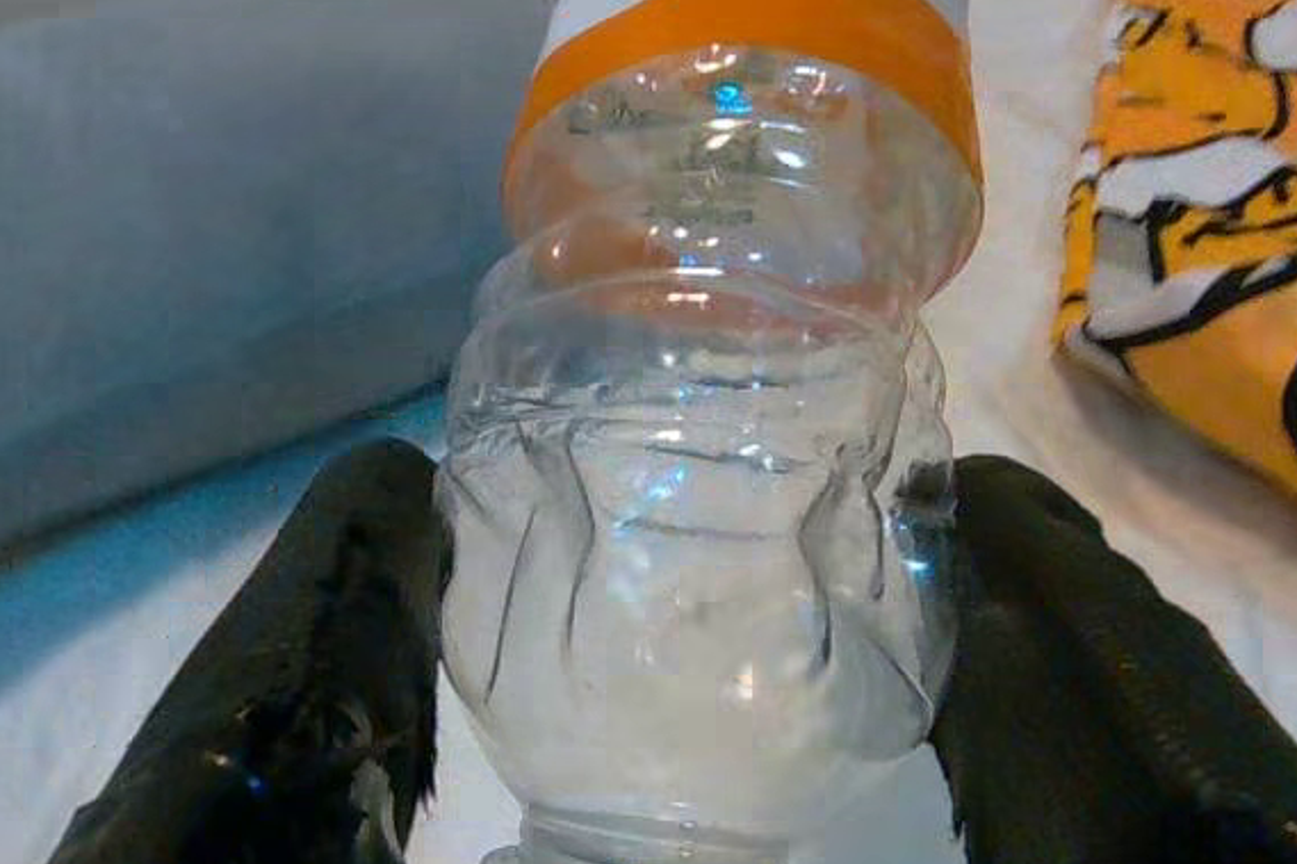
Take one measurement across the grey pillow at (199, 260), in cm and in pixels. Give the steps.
Physical span ≈ 15.2 cm
Edge pixels: (97, 13), (275, 442)
Span in the image = √((275 - 97)² + (442 - 13)²) = 464 px
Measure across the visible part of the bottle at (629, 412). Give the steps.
Physical span ≈ 4.8 cm
Edge pixels: (450, 401), (946, 433)
Span in the image = √((946 - 450)² + (433 - 401)²) = 497 px
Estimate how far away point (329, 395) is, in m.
0.32
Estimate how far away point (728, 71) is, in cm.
8.5
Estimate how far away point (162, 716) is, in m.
0.06
